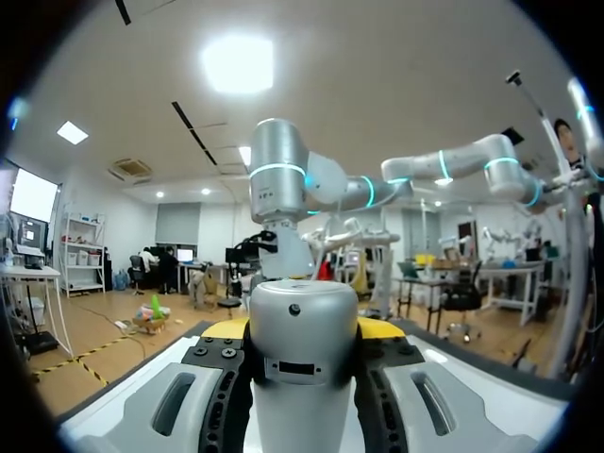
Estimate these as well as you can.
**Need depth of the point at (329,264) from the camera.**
about 14.3 feet

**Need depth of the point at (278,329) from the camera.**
about 0.2 feet

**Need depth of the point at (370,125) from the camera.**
about 7.4 feet

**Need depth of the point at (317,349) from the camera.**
about 0.2 feet

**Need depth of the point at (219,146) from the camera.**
about 8.8 feet

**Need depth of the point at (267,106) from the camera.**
about 6.3 feet

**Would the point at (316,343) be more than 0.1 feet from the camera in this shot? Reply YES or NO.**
YES

